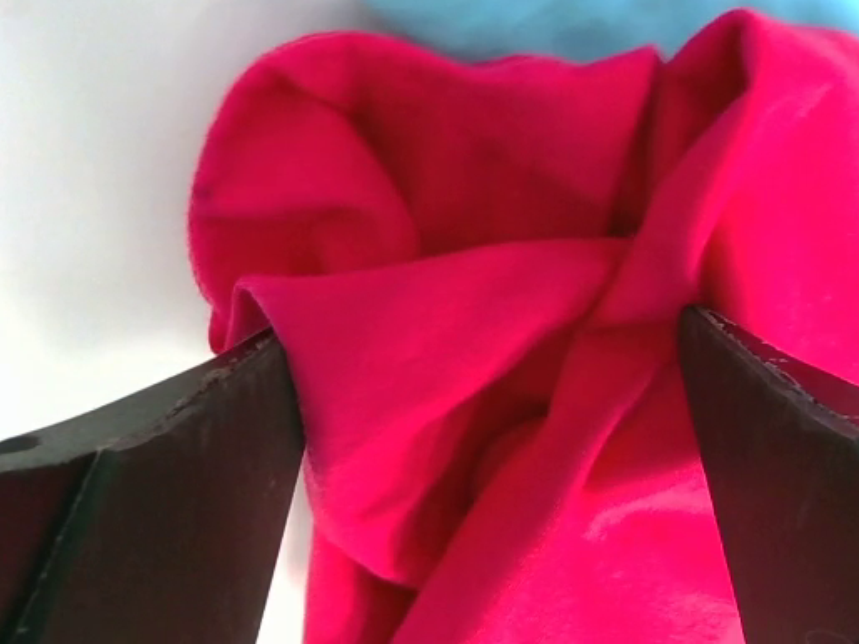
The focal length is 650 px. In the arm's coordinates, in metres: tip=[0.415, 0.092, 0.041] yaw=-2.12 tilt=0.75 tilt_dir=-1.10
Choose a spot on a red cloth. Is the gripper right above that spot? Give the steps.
Red cloth: pixel (472, 247)
Spot straight below the gripper: (498, 326)
Error right in the image ≈ -0.008 m
Error up in the image ≈ 0.021 m
Image right, in the arm's axes = (cos(yaw), sin(yaw)) = (cos(-2.12), sin(-2.12)) = (-0.522, -0.853)
Image up, in the arm's axes = (-sin(yaw), cos(yaw)) = (0.853, -0.522)
Move = error right × image right + error up × image up = -0.008 × (-0.522, -0.853) + 0.021 × (0.853, -0.522) = (0.022, -0.004) m
New position = tip + move = (0.415, 0.092) + (0.022, -0.004) = (0.437, 0.088) m
Distance to move = √(0.022² + (-0.004)²) = 0.022 m
Lined up (within 0.02 m)? 0.022 ≥ 0.02, so no
